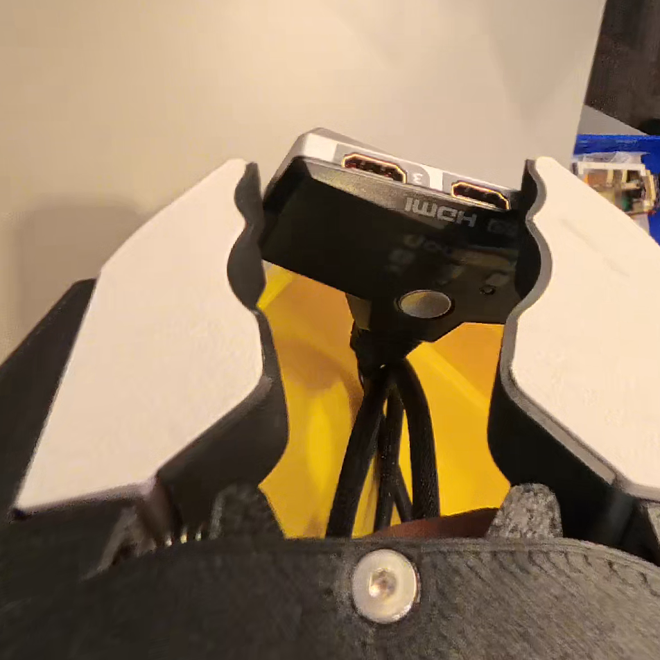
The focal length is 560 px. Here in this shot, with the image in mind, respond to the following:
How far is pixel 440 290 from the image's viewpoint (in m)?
0.136

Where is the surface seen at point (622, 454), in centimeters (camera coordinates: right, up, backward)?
(3.4, -1.4, -6.6)

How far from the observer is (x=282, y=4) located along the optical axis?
9.72 inches

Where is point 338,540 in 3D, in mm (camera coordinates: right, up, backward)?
(2, -19, -60)

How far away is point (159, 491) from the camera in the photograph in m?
0.071

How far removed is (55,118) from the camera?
0.762 feet

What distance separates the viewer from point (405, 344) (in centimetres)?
15.6

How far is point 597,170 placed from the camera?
0.642 meters

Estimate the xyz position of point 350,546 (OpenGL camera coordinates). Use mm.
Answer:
(3, -19, -59)

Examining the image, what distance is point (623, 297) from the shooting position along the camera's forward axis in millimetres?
83

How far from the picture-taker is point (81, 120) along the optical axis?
0.235m

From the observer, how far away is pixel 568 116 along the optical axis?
0.297m
